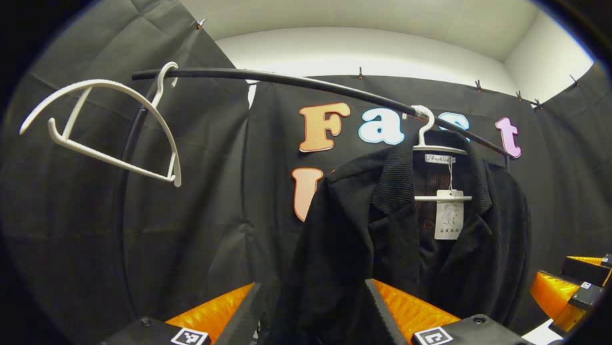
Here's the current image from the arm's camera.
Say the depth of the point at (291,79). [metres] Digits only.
0.32

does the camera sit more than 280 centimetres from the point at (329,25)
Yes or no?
no

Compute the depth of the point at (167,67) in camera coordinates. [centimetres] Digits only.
24

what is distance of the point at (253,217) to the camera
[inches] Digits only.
43

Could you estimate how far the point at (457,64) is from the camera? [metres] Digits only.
1.42

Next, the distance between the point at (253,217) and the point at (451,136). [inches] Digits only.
40

